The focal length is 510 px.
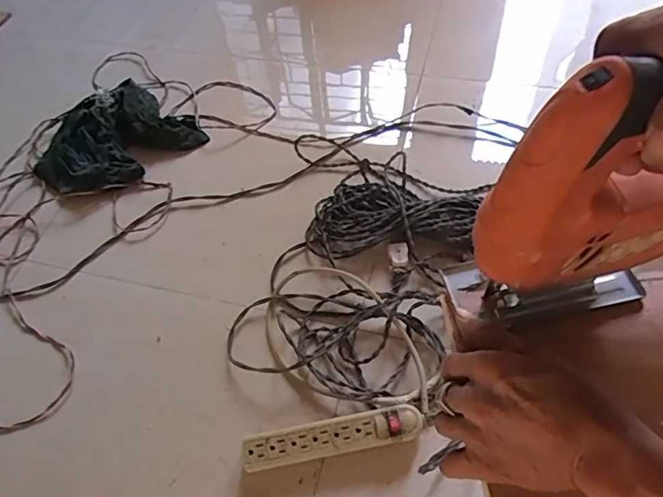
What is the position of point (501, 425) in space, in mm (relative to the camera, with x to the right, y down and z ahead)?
(102, 107, 305)

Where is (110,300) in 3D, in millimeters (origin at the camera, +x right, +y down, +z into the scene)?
(-361, 84, 823)

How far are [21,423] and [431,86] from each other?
0.950 m

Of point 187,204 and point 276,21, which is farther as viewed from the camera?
point 276,21

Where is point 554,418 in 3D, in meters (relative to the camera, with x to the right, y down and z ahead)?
(0.131, 0.100, 0.298)

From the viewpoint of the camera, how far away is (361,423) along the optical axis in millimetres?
649

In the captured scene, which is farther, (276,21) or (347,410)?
(276,21)

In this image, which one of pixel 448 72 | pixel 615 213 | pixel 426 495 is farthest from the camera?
pixel 448 72

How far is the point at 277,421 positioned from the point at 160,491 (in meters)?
0.172

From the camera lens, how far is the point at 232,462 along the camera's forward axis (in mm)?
668

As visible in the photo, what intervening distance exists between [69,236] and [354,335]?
556mm

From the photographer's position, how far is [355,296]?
0.778m

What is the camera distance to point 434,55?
3.552ft

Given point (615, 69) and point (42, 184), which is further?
point (42, 184)

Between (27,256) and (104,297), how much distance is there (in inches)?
7.42

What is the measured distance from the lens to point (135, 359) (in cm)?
75.8

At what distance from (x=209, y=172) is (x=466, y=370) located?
2.416 feet

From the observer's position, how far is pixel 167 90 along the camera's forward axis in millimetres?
1097

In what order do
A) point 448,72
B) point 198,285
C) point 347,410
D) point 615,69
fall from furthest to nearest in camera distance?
point 448,72 → point 198,285 → point 347,410 → point 615,69

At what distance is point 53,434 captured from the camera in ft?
2.316

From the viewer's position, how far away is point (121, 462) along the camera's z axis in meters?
0.678

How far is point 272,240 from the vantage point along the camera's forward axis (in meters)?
0.860

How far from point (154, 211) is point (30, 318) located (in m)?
0.265
